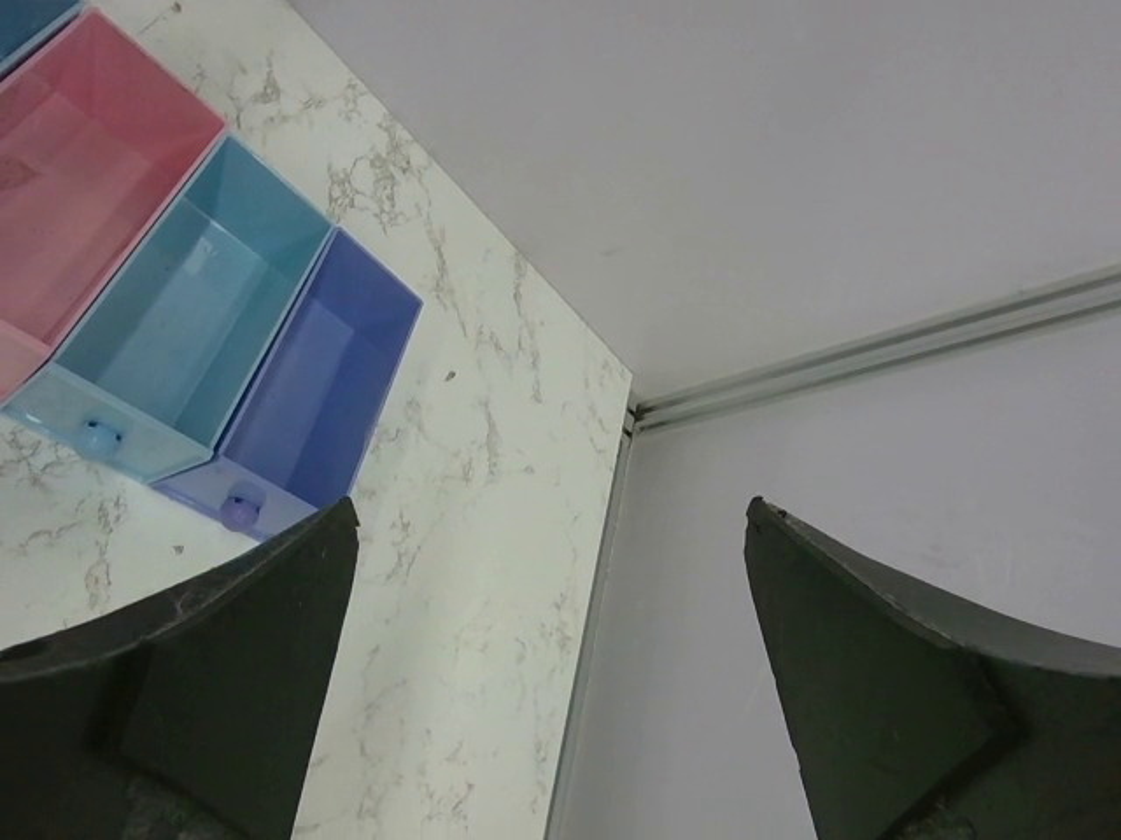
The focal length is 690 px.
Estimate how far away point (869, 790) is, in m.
0.090
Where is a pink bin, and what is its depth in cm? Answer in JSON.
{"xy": [102, 135], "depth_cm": 38.1}
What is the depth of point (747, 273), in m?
0.631
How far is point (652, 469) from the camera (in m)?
0.771
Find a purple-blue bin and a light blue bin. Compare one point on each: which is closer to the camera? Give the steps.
Purple-blue bin: pixel (293, 445), depth ~ 42.9 cm
Light blue bin: pixel (142, 389), depth ~ 36.8 cm
Compare the depths: 36.8 < 42.9
Closer: light blue bin
